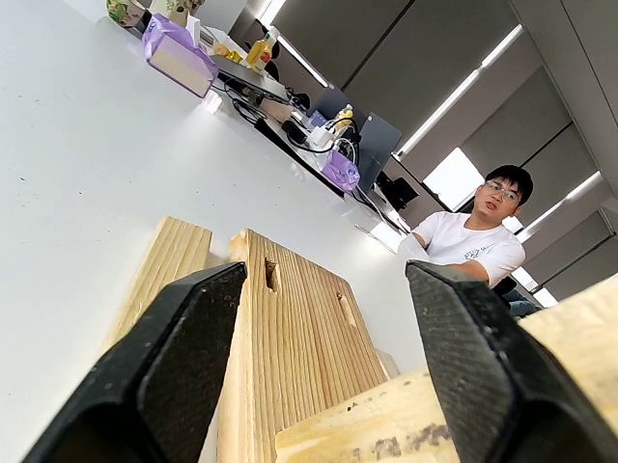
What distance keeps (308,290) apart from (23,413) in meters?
0.175

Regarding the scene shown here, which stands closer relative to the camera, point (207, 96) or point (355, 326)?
point (355, 326)

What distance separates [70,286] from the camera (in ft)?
0.485

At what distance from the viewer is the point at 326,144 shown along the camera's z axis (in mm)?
951

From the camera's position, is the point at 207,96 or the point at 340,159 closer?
the point at 207,96

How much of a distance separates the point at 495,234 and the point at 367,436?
4.611ft

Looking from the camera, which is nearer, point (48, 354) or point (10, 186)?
point (48, 354)

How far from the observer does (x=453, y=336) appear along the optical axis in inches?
2.75

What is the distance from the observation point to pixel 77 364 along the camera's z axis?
5.05 inches

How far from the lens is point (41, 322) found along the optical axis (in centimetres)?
12.9

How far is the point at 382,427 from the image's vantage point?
9.6 cm

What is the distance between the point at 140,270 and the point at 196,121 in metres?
0.351

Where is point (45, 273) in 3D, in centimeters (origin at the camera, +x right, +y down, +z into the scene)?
(-13.4, 1.1, 14.4)

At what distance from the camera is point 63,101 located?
247 millimetres

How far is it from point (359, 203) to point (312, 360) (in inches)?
30.80

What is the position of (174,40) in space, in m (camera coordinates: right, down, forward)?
(-0.227, -0.329, 0.459)

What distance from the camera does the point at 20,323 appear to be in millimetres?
124

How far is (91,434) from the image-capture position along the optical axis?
0.046 m

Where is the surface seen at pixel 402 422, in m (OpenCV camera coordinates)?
(0.026, 0.054, 0.093)

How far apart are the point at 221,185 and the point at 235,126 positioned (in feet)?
0.869

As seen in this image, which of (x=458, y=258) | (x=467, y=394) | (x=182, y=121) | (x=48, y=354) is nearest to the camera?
(x=467, y=394)

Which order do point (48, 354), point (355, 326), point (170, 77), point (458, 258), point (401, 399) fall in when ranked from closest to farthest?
point (401, 399), point (48, 354), point (355, 326), point (170, 77), point (458, 258)

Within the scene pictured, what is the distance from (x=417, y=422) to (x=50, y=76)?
37.9 cm
